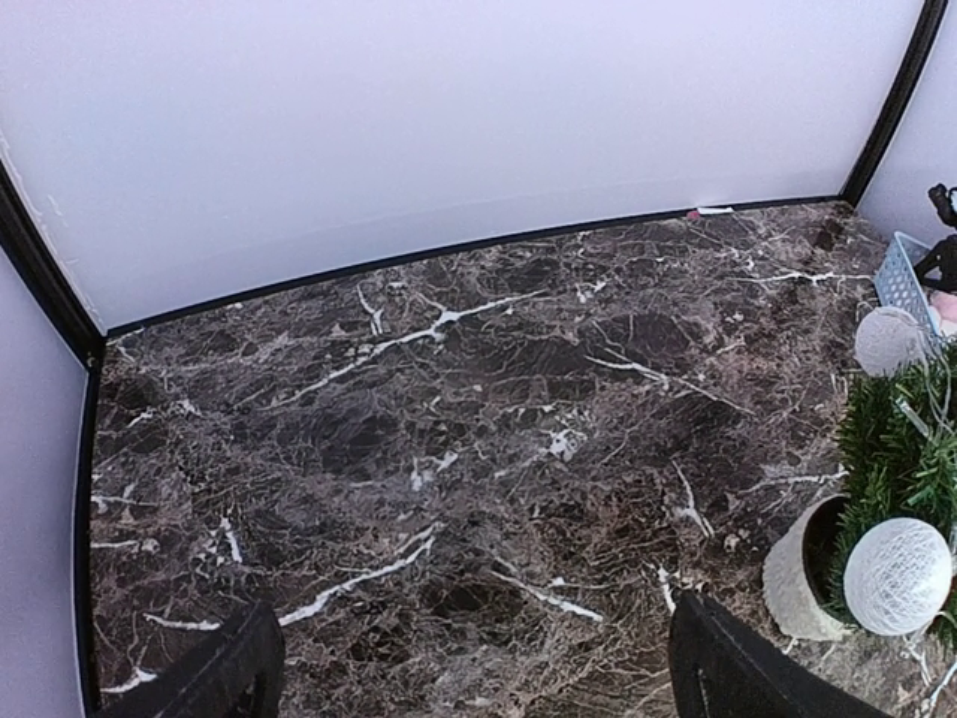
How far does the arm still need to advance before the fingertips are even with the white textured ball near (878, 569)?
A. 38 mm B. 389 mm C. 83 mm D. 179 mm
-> A
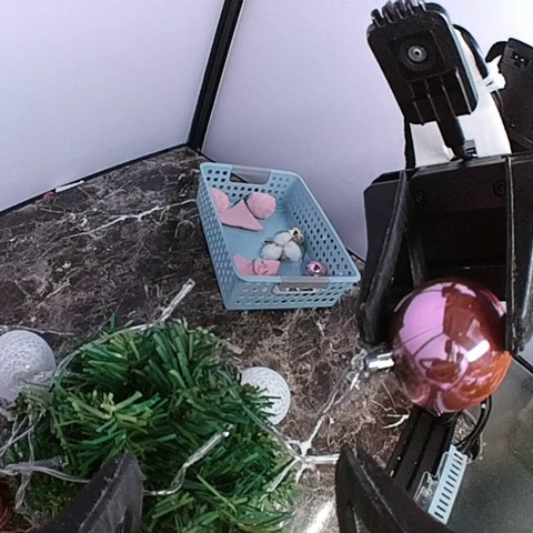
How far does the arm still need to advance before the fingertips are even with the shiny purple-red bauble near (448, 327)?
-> 26 mm
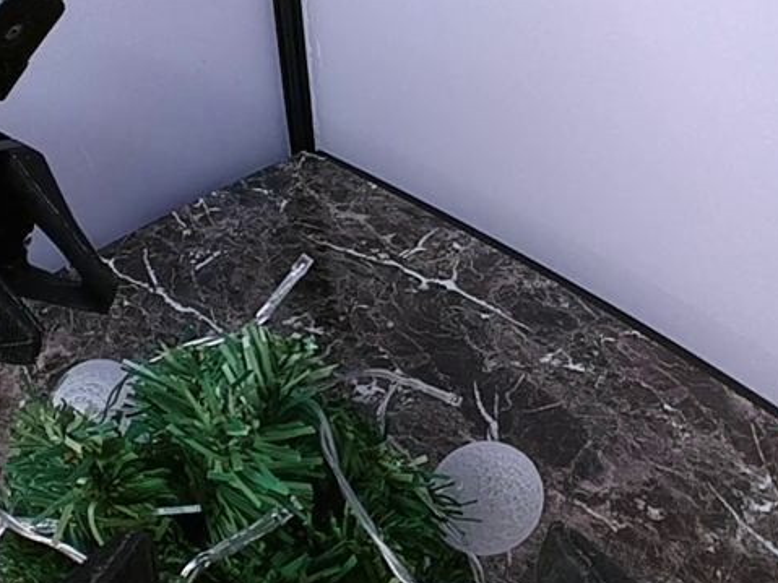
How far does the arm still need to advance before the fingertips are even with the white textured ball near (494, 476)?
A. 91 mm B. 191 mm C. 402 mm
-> A
